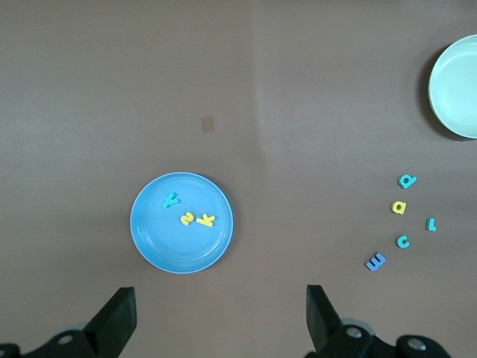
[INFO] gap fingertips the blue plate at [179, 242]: 0.43 m
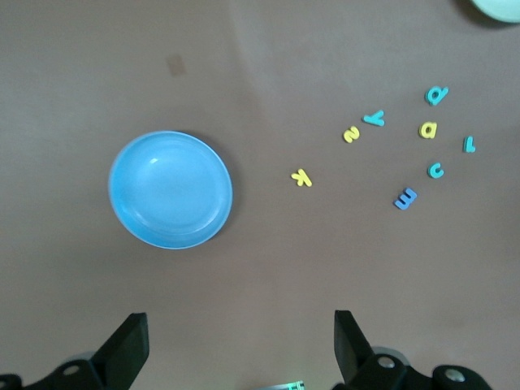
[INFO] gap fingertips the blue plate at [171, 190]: 0.40 m
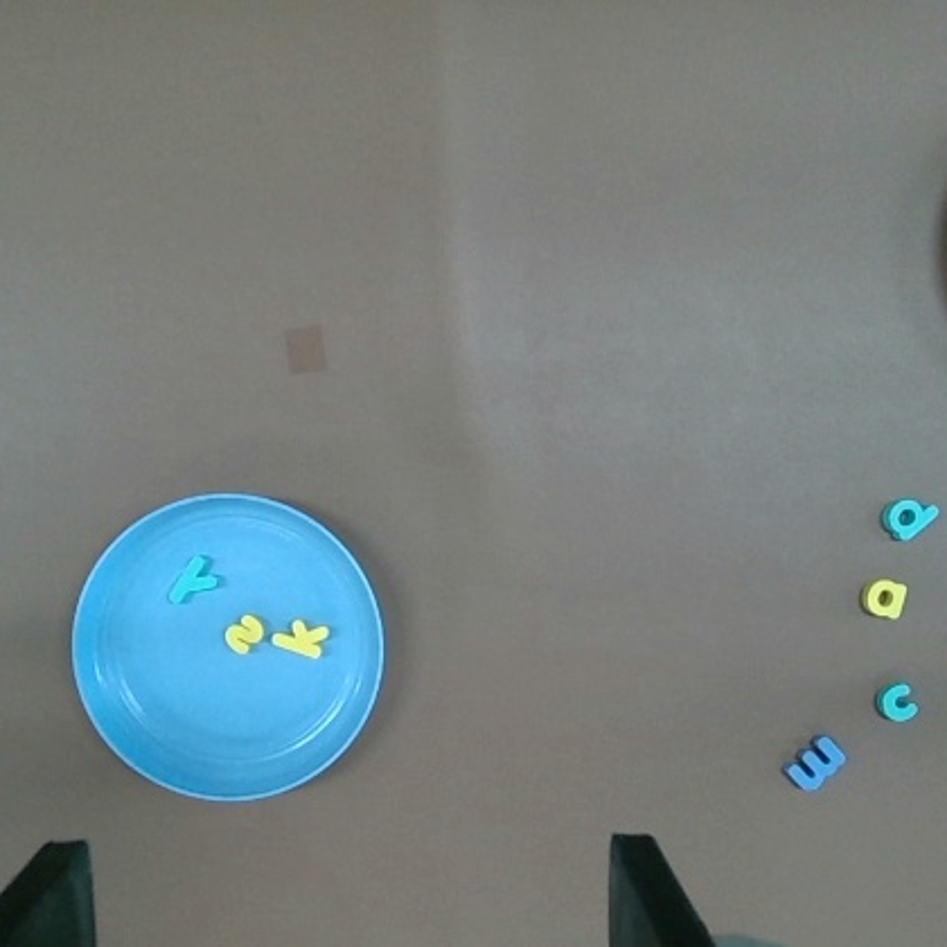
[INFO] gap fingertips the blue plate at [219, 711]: 0.43 m
